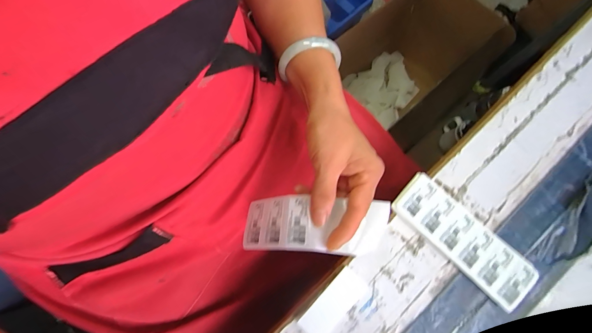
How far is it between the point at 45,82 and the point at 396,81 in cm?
116.4

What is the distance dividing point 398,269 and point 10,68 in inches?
13.33

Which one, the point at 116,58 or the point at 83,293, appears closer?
the point at 116,58

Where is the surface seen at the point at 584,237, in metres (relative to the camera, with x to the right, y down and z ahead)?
(0.322, 0.080, 0.298)

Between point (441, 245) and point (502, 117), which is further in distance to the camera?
point (502, 117)

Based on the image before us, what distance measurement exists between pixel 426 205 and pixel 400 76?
968 mm

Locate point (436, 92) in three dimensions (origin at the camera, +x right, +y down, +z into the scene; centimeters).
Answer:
(56.1, -29.4, 106.4)

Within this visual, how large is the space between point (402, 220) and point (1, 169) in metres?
0.320

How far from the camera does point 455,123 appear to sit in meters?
0.838

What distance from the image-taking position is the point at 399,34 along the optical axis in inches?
39.59

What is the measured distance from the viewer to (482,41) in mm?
805

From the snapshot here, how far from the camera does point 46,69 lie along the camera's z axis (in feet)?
0.425

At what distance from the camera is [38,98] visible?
0.130 m

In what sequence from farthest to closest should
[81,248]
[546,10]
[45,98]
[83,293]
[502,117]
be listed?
[546,10]
[502,117]
[83,293]
[81,248]
[45,98]

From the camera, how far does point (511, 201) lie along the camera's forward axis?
314 millimetres

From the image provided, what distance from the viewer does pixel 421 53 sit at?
102.1 cm

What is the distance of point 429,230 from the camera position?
29.5 cm

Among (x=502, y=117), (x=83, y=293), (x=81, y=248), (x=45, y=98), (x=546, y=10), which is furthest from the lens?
(x=546, y=10)

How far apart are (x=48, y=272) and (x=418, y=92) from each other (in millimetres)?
1221

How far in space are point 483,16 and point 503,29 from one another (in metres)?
0.064

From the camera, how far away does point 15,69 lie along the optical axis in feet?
0.398

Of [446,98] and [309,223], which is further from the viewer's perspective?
[446,98]

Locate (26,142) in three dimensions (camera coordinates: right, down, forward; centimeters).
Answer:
(-13.2, -1.2, 13.1)
